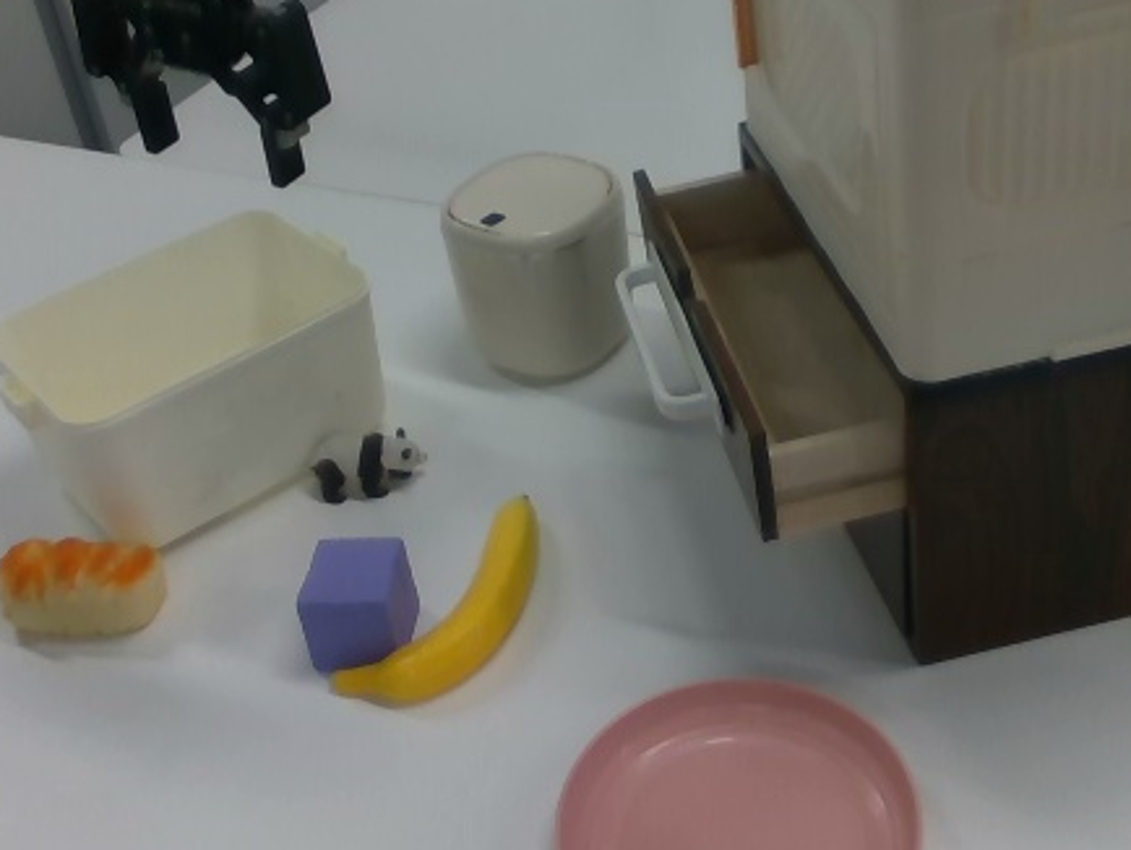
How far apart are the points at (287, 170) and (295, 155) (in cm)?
1.0
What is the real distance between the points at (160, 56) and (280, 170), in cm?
8.7
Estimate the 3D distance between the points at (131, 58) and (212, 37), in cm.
6.1
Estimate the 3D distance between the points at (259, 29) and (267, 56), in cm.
1.5
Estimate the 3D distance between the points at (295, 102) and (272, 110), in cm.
2.2
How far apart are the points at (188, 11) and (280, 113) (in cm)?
6.8
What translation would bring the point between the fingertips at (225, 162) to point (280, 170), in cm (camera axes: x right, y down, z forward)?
3.7, 0.8, -3.5
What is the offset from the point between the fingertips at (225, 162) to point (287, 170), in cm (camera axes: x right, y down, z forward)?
4.1, 0.8, -3.4
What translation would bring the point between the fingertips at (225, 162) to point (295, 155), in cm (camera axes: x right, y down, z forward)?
4.6, -0.1, -3.7
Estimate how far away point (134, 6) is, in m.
0.831
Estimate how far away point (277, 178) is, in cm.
85.0
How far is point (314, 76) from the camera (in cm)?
81.9
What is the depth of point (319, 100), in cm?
82.4
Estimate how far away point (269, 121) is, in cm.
82.5
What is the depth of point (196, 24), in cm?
81.4
